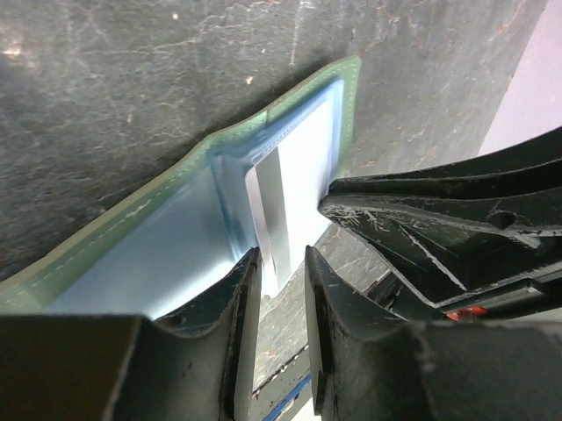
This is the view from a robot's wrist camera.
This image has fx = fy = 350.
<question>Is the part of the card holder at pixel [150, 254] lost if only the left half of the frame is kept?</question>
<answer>no</answer>
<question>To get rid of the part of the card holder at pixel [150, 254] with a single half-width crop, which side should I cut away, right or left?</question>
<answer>left</answer>
